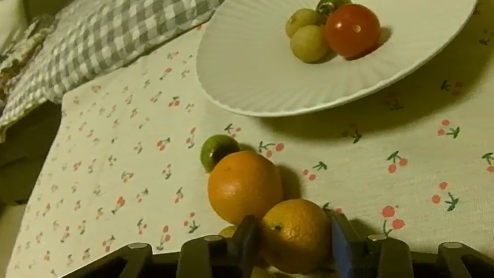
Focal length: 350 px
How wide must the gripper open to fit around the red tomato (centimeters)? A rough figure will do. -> 4cm
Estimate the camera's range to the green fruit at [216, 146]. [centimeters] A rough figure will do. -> 20cm
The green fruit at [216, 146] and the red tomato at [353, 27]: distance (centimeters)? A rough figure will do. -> 11cm
